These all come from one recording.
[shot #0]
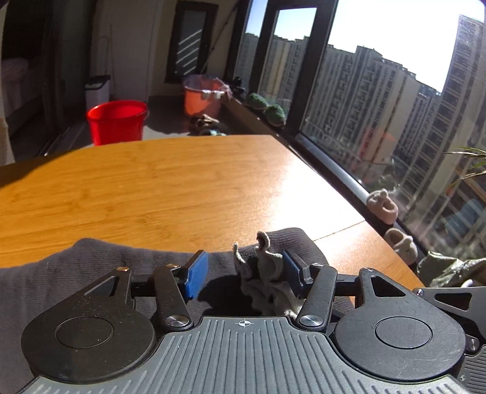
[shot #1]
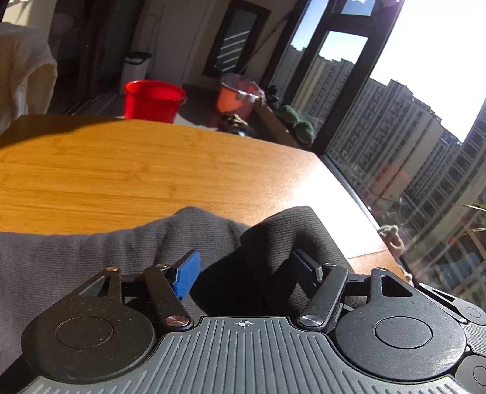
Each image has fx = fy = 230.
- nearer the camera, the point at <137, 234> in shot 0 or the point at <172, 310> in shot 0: The point at <172, 310> in shot 0
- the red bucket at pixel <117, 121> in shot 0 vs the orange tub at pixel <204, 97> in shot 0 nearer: The red bucket
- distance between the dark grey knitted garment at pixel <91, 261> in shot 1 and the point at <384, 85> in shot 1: 142.3 cm
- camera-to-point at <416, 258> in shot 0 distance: 67.2 cm
